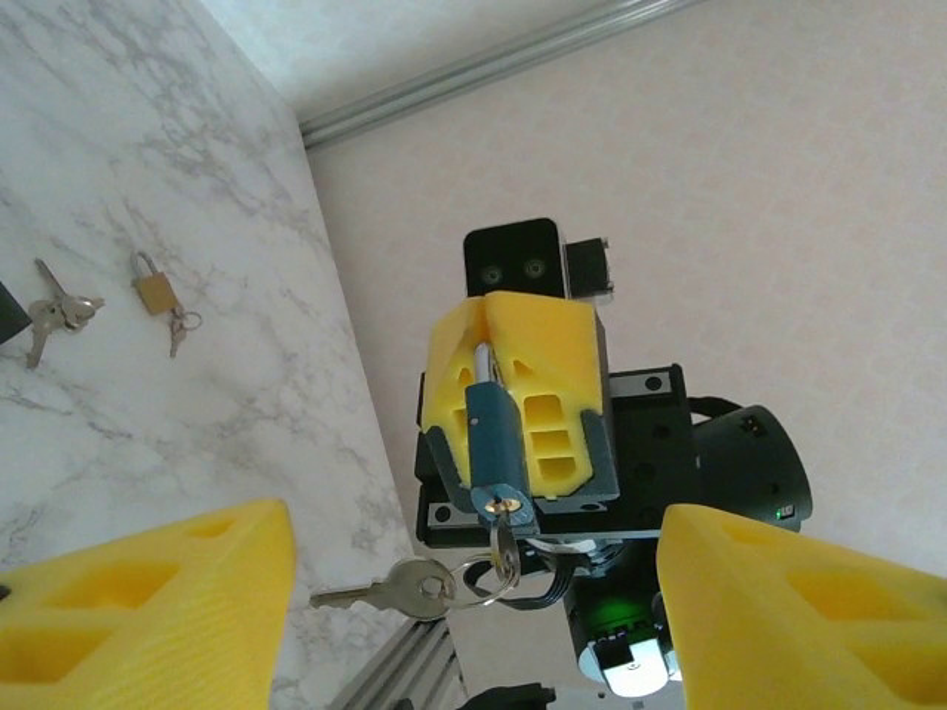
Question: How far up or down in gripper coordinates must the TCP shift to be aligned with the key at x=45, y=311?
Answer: 5.2 cm down.

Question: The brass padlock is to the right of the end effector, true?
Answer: No

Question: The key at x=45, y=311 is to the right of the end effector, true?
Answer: No

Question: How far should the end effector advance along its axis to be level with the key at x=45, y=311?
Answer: About 19.1 cm.

